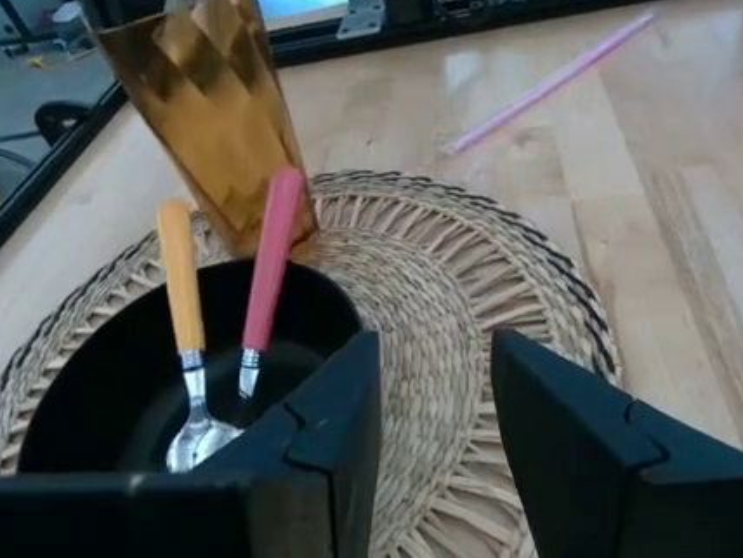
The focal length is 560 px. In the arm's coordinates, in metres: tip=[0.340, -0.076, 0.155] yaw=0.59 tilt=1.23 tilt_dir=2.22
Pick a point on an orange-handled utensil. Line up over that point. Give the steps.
Orange-handled utensil: pixel (179, 299)
Spot straight below the gripper: below the image
Gap right in the image ≈ -0.132 m
Gap up in the image ≈ 0.134 m
Image right, in the arm's axes = (cos(yaw), sin(yaw)) = (cos(0.59), sin(0.59)) = (0.831, 0.556)
Image up, in the arm's axes = (-sin(yaw), cos(yaw)) = (-0.556, 0.831)
Move = gap right × image right + gap up × image up = -0.132 × (0.831, 0.556) + 0.134 × (-0.556, 0.831) = (-0.184, 0.038) m
Target = tip + move = (0.340, -0.076) + (-0.184, 0.038) = (0.156, -0.038) m
Length of the move = √((-0.184)² + 0.038²) = 0.188 m
Already lined up (within 0.02 m)? 0.188 ≥ 0.02, so no
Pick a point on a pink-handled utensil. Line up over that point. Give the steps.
Pink-handled utensil: pixel (268, 263)
Spot straight below the gripper: below the image
Gap right in the image ≈ -0.084 m
Gap up in the image ≈ 0.144 m
Image right, in the arm's axes = (cos(yaw), sin(yaw)) = (cos(0.59), sin(0.59)) = (0.831, 0.556)
Image up, in the arm's axes = (-sin(yaw), cos(yaw)) = (-0.556, 0.831)
Move = gap right × image right + gap up × image up = -0.084 × (0.831, 0.556) + 0.144 × (-0.556, 0.831) = (-0.150, 0.073) m
Target = tip + move = (0.340, -0.076) + (-0.150, 0.073) = (0.190, -0.003) m
Length of the move = √((-0.150)² + 0.073²) = 0.167 m
Already lined up (within 0.02 m)? 0.167 ≥ 0.02, so no
